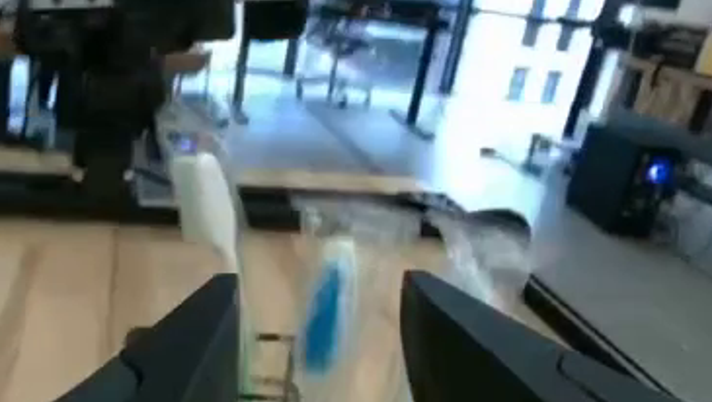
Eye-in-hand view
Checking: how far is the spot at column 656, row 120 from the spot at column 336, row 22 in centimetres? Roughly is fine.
202 cm
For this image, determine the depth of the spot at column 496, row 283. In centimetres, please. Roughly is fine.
59 cm
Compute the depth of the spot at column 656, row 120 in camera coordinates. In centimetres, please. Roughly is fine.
357 cm
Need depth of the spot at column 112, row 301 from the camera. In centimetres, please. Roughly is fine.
44 cm
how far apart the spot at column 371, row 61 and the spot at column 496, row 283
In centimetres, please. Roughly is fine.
406 cm
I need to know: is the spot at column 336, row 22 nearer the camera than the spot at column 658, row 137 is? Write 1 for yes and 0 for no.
0
